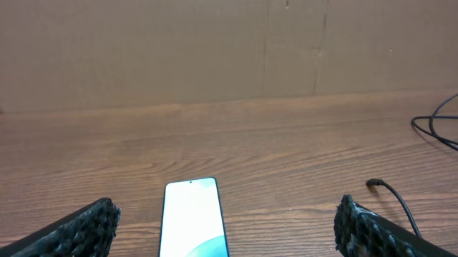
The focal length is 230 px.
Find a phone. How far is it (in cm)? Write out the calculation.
Position in the image: (193, 234)
Edges: (162, 217), (222, 217)
Span in pixels = 222 - 162 = 60 px
Real span: about 7.6 cm
Distance = focal length * real span / span in pixels = 230 * 7.6 / 60 = 29.1 cm
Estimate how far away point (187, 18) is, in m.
0.533
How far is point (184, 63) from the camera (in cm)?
58.1
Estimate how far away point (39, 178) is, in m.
0.376
